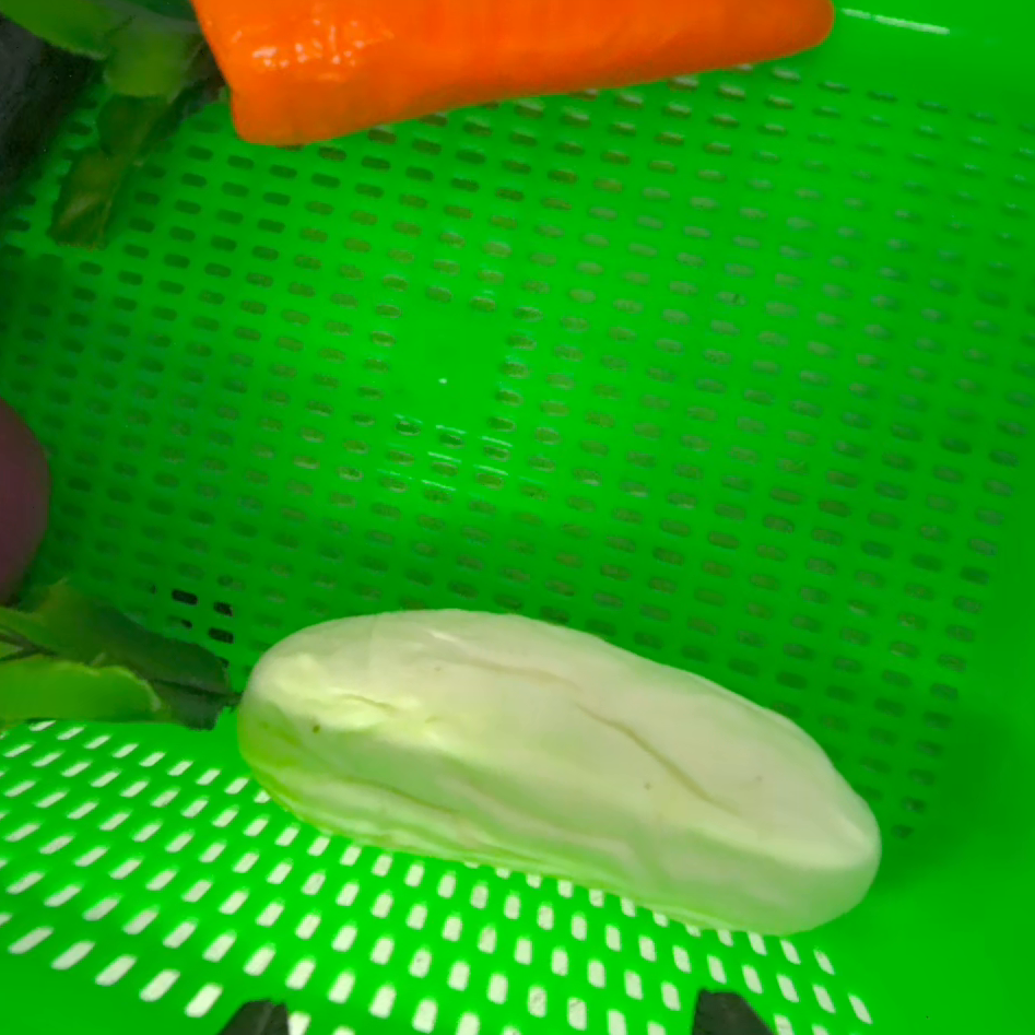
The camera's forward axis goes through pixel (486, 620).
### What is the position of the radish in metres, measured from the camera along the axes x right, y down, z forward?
[0.015, 0.026, 0.139]

